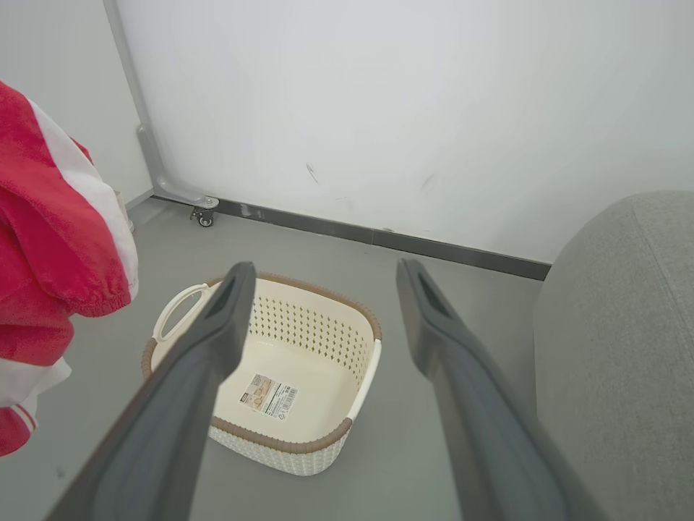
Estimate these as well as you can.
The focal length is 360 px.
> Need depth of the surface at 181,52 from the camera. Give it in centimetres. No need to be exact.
71 centimetres
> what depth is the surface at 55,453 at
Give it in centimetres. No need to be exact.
47 centimetres
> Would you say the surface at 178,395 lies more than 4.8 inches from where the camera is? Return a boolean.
false
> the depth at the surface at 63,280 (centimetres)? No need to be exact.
17 centimetres
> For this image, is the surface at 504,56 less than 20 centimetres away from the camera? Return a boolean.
false
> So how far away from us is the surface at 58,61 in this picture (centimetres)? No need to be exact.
61 centimetres
